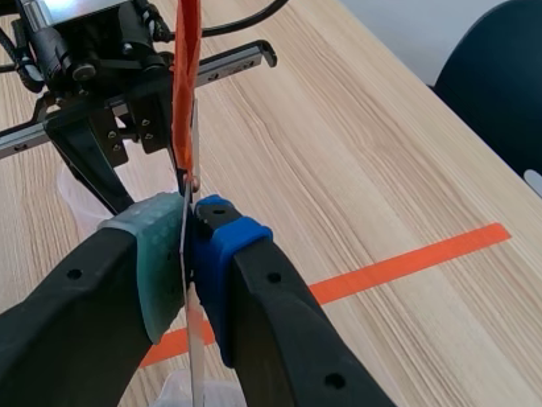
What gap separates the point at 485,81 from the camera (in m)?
0.693

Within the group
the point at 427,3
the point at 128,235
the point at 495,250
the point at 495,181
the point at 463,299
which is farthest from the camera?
the point at 427,3

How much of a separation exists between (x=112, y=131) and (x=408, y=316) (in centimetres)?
28.1

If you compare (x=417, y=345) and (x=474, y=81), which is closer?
(x=417, y=345)

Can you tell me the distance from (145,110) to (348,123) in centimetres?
34.8

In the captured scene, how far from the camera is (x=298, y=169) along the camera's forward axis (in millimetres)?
516

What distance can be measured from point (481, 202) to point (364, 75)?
212mm

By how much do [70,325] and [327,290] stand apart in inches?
14.33

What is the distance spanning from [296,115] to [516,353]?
0.312 meters

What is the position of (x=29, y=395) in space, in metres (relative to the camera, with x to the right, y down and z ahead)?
(-0.033, 0.026, 0.068)

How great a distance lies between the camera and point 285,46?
65.3cm

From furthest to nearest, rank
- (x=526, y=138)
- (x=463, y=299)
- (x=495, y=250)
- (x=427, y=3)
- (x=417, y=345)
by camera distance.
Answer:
(x=427, y=3) → (x=526, y=138) → (x=495, y=250) → (x=463, y=299) → (x=417, y=345)

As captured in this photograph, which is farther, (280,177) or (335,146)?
(335,146)

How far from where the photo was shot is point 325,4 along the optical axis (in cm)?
72.7

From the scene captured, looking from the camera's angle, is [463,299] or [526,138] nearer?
[463,299]

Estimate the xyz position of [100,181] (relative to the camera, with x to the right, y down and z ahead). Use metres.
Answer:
(-0.082, -0.010, 0.245)

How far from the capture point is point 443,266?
0.454 meters

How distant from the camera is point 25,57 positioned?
25.2 centimetres

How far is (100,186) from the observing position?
0.806 ft

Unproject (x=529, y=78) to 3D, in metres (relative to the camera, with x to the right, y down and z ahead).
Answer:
(0.318, -0.154, 0.652)

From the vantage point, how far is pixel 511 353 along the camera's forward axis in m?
0.406

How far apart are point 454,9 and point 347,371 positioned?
0.999 m

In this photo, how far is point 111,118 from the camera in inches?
9.88
